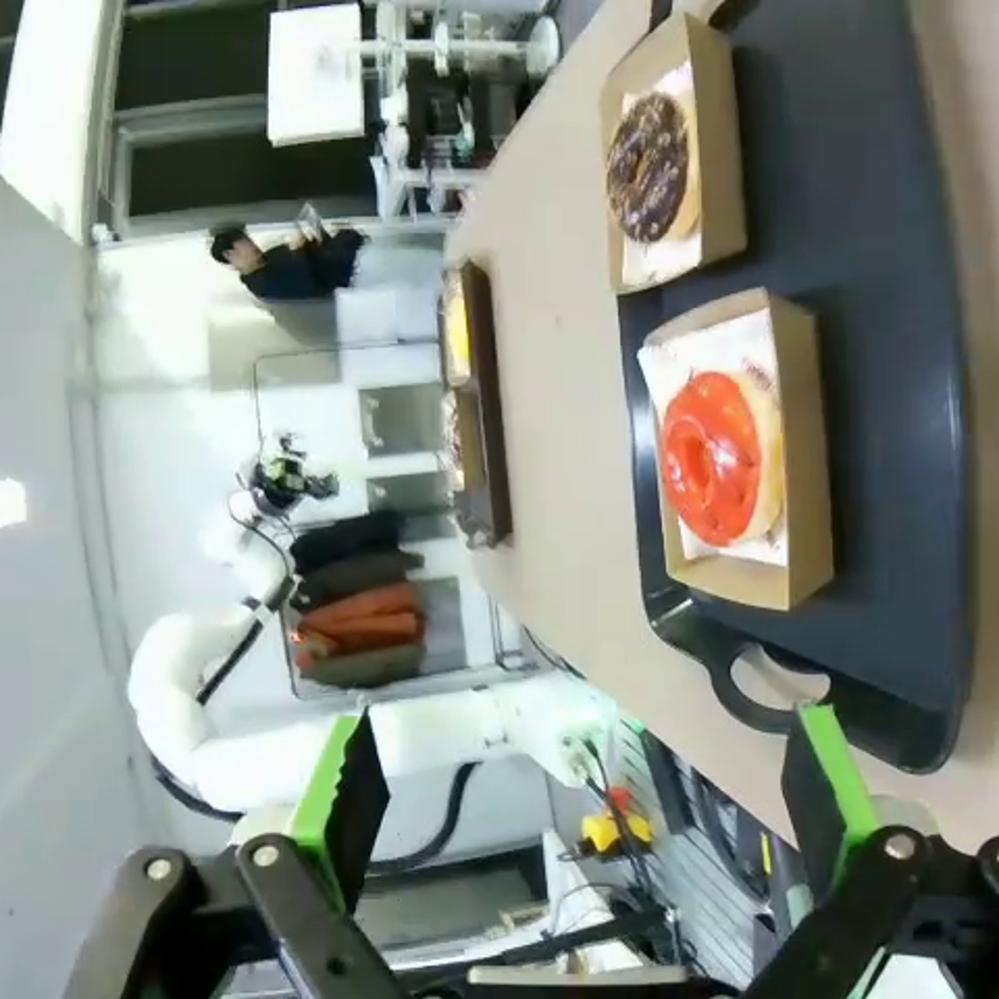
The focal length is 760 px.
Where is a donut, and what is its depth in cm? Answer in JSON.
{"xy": [723, 458], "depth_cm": 37.4}
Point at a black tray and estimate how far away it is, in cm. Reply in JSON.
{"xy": [843, 182], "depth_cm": 29.8}
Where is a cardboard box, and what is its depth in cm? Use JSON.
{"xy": [685, 53], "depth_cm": 34.5}
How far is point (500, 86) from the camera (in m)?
2.940
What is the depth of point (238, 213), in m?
3.810
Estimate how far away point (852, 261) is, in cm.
30.4
